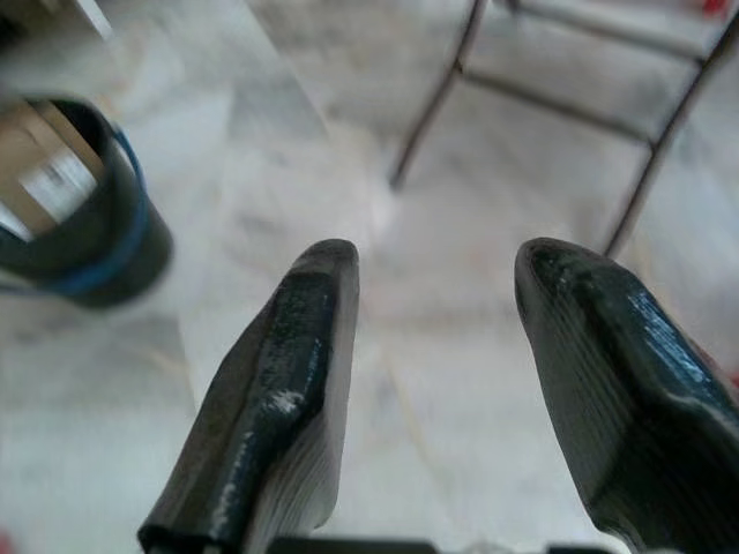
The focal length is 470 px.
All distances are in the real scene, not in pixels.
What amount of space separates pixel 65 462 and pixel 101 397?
0.11 m

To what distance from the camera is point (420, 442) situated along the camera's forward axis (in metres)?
0.70

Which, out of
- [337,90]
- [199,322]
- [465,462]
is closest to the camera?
[465,462]

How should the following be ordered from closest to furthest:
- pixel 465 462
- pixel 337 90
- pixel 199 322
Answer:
pixel 465 462, pixel 199 322, pixel 337 90

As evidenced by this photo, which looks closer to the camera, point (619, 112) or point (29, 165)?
point (29, 165)

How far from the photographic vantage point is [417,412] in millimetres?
718

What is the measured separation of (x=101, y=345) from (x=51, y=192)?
0.29m

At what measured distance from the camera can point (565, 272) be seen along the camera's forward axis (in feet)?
0.24

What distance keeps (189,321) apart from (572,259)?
0.85 meters

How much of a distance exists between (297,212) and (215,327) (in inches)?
10.32

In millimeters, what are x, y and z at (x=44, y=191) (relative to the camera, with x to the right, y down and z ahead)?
(-504, -125, 715)

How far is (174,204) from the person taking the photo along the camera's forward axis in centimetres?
94.0

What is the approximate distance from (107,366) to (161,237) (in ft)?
0.82

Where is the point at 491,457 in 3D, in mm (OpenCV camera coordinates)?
(174, 270, 676)

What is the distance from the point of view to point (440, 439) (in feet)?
2.28

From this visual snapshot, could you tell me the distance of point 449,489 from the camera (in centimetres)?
66.3

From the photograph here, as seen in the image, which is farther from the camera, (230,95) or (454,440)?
(230,95)

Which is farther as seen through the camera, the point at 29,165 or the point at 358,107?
the point at 358,107

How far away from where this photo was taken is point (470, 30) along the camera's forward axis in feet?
2.50

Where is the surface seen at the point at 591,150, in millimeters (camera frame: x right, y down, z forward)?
(421, -232, 891)

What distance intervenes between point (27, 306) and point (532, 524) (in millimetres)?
959

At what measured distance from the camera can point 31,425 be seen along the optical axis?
809 mm

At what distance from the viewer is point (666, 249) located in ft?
2.67
